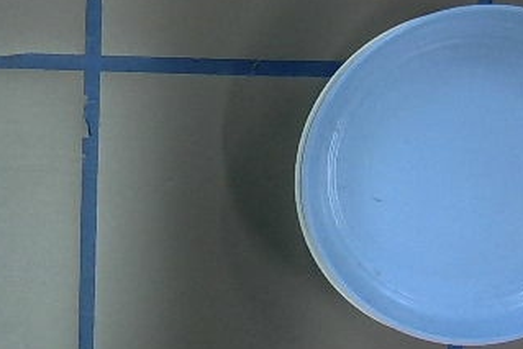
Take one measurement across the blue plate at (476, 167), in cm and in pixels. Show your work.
True size ≈ 20.8 cm
Edges: (476, 5), (476, 343)
Apparent size = 343 - 5 = 338 px
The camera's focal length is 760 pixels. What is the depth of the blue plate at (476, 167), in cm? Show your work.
Depth = focal length × true size / apparent size = 760 × 20.8 / 338 = 46.8 cm
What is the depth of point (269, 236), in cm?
48.7
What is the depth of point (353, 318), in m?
0.495
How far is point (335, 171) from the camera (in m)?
0.475
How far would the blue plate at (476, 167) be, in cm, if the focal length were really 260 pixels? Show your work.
Depth = focal length × true size / apparent size = 260 × 20.8 / 338 = 16.0 cm
